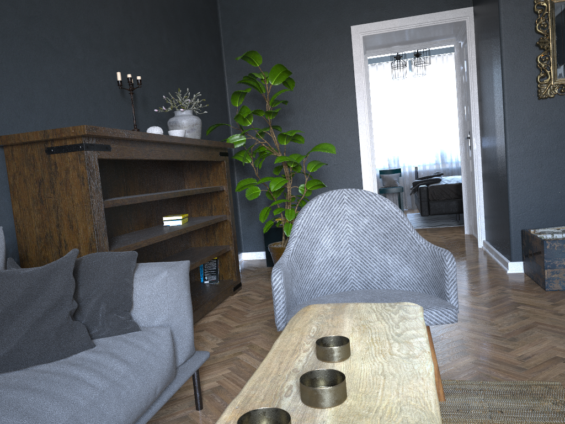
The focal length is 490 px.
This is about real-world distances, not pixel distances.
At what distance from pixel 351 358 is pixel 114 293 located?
101cm

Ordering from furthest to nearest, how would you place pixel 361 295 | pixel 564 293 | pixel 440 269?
pixel 564 293
pixel 361 295
pixel 440 269

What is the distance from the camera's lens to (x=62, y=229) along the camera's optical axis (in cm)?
215

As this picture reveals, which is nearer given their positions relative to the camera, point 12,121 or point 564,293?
point 12,121

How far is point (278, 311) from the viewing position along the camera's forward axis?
168 centimetres

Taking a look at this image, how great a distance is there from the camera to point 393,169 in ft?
30.4

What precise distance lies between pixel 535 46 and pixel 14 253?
3.56 metres

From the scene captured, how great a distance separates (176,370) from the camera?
5.81ft

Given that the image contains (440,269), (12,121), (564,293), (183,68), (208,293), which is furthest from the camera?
(183,68)

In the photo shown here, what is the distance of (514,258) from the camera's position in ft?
12.1

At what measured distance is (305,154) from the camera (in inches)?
201

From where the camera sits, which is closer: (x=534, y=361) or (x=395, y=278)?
(x=395, y=278)

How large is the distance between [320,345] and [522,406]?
1187 millimetres

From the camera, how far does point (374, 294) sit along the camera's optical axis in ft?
6.00

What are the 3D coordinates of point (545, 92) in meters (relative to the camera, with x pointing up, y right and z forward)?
(0.91, 1.88, 3.49)

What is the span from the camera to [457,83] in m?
5.56

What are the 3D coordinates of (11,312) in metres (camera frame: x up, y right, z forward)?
(-0.25, -0.74, 1.34)

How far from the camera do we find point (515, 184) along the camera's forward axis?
143 inches

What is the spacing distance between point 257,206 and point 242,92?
154cm

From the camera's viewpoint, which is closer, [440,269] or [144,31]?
[440,269]

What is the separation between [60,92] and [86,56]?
37cm

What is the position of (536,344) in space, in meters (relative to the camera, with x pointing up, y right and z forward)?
(-0.58, 1.18, 2.28)

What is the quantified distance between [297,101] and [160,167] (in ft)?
6.61
